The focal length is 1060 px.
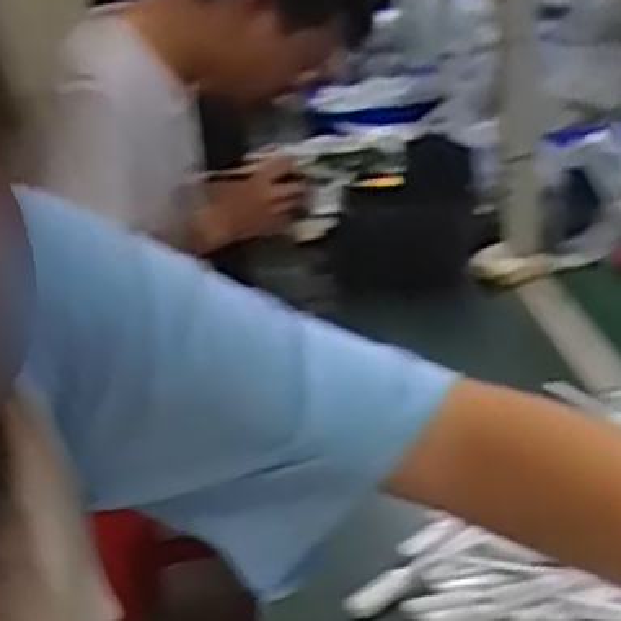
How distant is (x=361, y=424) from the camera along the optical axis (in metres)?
0.510

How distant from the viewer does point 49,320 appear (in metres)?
0.507

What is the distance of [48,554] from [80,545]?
6.3cm

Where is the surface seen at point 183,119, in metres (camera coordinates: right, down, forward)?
(-0.182, -0.271, 1.592)

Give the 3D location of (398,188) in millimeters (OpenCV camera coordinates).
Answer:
(104, -141, 1264)

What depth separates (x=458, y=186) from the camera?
1265 mm

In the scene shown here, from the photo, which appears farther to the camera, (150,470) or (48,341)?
(150,470)

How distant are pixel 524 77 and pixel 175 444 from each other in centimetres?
92.1

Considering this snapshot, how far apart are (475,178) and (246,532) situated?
30.15 inches

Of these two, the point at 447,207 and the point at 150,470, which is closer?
the point at 150,470

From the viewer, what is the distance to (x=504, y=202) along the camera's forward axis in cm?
127.8

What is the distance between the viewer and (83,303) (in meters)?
0.515

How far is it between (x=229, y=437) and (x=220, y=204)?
959mm

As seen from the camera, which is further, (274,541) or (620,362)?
(620,362)

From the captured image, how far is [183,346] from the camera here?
548 millimetres

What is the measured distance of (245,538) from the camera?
0.583m

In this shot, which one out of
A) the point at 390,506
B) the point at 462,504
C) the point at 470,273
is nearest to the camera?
the point at 462,504

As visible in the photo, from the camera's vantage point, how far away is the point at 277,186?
152.4 centimetres

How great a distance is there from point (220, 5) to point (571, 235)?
0.544 metres

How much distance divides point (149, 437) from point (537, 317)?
2.425 ft

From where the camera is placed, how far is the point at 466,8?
1991 millimetres

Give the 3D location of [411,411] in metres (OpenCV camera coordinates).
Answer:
(0.049, 0.048, 0.505)

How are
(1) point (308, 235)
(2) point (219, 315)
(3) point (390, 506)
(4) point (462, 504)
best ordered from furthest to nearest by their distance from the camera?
1. (1) point (308, 235)
2. (3) point (390, 506)
3. (2) point (219, 315)
4. (4) point (462, 504)
